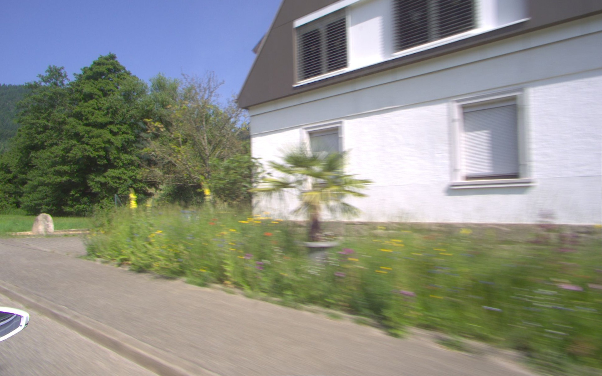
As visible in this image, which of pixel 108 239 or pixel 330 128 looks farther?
pixel 330 128

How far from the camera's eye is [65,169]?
37.7 meters

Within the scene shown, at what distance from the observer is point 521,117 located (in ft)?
19.1

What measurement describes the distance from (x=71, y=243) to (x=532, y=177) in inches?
457

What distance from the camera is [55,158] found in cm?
4220

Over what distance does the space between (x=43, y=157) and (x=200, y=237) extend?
50.4 m

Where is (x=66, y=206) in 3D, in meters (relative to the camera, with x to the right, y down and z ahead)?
(-29.22, 1.49, 38.26)

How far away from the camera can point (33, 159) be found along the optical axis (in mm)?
45754

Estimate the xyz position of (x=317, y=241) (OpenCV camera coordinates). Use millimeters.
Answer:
(257, 740, 4975)

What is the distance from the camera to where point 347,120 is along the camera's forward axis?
309 inches

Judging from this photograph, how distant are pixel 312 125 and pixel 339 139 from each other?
873 millimetres

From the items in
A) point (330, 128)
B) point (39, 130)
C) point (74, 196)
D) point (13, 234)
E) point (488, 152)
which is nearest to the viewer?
point (488, 152)

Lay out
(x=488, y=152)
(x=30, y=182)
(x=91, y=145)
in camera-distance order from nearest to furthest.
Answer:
(x=488, y=152), (x=91, y=145), (x=30, y=182)

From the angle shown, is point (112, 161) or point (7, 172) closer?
point (112, 161)

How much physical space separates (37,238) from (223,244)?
28.0 feet

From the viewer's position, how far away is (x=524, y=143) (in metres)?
5.81

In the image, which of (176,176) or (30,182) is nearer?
(176,176)

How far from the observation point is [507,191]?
19.5ft

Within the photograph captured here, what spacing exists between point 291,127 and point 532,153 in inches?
223

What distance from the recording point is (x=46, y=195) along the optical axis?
42018 mm

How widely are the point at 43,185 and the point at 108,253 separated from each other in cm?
4625

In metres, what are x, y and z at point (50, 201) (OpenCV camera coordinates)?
(-34.04, 1.04, 41.68)

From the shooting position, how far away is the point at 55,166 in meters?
36.7
